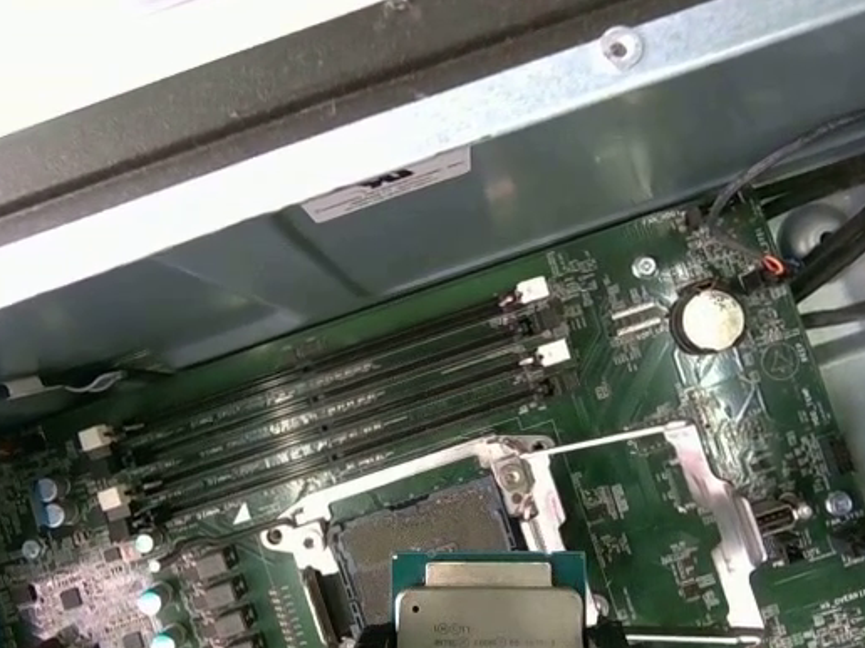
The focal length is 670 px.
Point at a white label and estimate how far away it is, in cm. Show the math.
Position in the image: (419, 181)
Opposite edges: (307, 213), (469, 158)
Size in the image = √((469 − 307)² + (213 − 158)²) = 171 px
Physical size ≈ 3.0 cm
Distance from the camera = focal length × physical size ÷ size in the image = 670 × 3.0 ÷ 171 = 11.8 cm
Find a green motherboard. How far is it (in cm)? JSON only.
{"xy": [190, 459], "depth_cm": 22.6}
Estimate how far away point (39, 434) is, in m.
0.228
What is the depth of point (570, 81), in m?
0.075
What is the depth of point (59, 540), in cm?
22.7
